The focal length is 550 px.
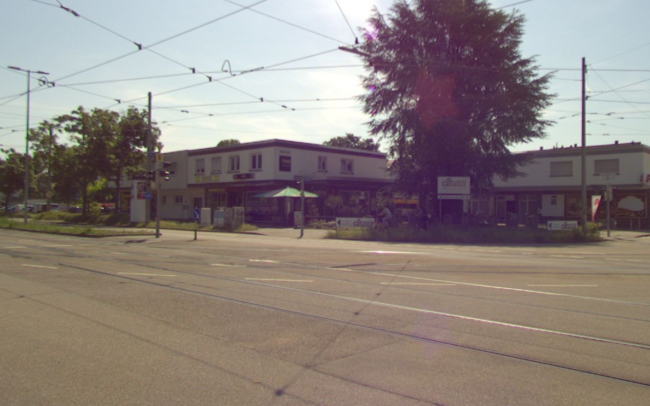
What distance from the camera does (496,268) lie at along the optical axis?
1422 cm

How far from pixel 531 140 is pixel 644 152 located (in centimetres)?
1343

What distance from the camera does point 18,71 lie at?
37184 mm

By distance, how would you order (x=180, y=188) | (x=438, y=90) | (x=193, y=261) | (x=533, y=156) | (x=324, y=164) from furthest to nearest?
(x=180, y=188) > (x=324, y=164) > (x=533, y=156) > (x=438, y=90) > (x=193, y=261)

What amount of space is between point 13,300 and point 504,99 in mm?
31968

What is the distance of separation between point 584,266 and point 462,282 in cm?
579

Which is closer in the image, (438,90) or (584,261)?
(584,261)

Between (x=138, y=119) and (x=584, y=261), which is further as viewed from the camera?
(x=138, y=119)

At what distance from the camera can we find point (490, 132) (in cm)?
3541

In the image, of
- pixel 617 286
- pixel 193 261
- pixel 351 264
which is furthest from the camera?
pixel 193 261

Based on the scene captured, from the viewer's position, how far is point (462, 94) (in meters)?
36.3

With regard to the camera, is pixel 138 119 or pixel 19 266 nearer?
pixel 19 266

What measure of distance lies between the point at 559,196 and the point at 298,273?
44.4 meters

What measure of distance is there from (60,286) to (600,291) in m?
10.4

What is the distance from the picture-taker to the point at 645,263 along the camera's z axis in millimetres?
15757

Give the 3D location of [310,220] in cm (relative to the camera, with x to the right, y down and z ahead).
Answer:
(-93, 121, 3924)

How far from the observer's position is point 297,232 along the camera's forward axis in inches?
1466

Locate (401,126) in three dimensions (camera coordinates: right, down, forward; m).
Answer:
(6.22, -6.00, 43.50)

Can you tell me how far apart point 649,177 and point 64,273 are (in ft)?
145

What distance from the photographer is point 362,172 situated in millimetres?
52391

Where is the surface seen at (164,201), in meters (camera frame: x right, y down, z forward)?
(-18.02, -0.19, 63.53)

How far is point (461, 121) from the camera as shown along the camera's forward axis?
4163cm

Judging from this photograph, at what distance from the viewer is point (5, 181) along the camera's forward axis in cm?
7627
